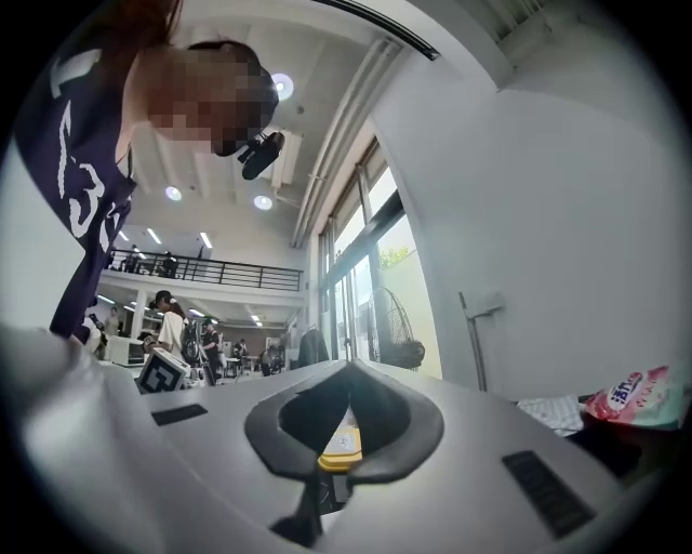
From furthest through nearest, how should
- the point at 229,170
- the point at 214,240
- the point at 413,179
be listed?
the point at 214,240 > the point at 229,170 > the point at 413,179

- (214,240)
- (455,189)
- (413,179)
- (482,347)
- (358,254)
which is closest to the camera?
(482,347)

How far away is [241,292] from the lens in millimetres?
4333

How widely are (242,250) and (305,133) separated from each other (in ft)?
12.37

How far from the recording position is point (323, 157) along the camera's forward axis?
307.1cm

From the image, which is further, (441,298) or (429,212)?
(429,212)

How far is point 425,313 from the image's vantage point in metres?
1.40

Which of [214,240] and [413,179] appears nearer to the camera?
[413,179]

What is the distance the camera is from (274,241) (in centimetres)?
507.4

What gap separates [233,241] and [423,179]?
543.8 centimetres

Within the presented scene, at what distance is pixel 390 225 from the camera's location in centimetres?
205.2

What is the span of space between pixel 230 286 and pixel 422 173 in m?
5.24

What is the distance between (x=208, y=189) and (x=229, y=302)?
3666mm

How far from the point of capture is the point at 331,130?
8.435 ft

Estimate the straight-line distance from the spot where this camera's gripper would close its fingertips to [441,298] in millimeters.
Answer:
1023

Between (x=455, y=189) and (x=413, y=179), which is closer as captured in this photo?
(x=455, y=189)

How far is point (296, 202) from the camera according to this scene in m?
4.58

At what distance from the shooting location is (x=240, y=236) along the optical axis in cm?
462.2

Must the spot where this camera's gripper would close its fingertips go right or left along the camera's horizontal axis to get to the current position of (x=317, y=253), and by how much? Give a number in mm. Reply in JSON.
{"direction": "left", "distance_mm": 904}

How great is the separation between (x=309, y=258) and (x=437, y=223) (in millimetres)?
3963

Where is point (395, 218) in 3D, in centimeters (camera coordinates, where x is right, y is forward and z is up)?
(58.6, 193.8, 75.8)

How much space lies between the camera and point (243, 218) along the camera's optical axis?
4.72 metres

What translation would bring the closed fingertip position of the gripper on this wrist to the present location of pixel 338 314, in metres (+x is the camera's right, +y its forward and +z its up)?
(-0.180, 3.081, -0.658)

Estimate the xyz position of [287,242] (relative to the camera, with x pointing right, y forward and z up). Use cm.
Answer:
(-207.1, 525.9, 120.1)

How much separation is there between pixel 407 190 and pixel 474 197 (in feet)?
2.23

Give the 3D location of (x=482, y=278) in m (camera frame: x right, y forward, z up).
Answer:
(0.710, 0.722, -0.001)

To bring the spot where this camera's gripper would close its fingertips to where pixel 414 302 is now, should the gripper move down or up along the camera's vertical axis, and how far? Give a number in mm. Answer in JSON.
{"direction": "down", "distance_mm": 184}
